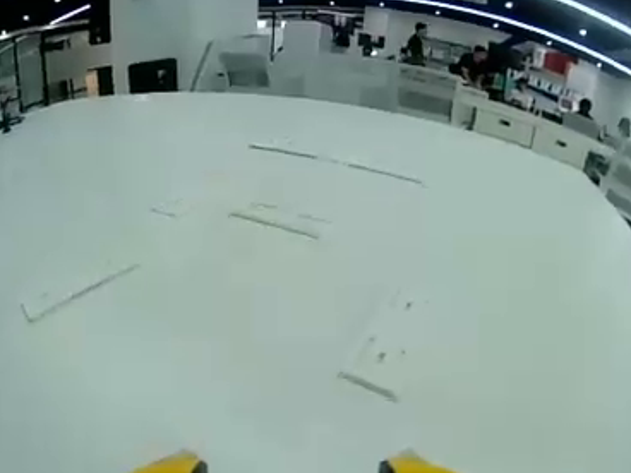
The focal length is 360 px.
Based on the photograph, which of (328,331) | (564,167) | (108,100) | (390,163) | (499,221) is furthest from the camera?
(108,100)

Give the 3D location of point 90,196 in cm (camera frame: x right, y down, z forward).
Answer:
(-29.9, -6.4, 41.7)

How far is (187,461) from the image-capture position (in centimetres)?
8.6

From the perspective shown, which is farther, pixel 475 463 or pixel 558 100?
pixel 558 100

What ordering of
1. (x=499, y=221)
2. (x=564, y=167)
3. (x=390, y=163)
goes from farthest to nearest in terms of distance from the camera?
1. (x=564, y=167)
2. (x=390, y=163)
3. (x=499, y=221)

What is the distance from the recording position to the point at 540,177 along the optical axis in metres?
0.715

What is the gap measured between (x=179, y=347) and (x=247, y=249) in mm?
128

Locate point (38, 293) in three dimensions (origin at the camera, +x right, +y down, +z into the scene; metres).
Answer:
(-0.238, 0.041, 0.242)

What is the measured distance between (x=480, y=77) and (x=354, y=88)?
473.8 centimetres

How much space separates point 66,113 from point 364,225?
1.325 m

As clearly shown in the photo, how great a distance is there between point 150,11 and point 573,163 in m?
3.379

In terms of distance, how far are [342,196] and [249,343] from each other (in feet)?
0.872

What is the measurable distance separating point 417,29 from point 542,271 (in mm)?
6514

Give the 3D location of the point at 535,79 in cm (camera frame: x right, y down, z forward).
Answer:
(342.7, -256.0, 450.1)

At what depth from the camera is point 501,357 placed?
23.1cm

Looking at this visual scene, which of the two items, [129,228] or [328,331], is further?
[129,228]

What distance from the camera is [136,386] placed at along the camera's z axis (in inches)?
7.19

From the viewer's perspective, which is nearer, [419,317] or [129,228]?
[419,317]

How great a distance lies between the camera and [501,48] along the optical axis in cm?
470.8

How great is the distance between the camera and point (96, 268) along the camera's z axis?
0.923 feet

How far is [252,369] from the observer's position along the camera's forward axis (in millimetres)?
206

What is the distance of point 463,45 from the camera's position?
5342 mm

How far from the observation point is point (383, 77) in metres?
1.241
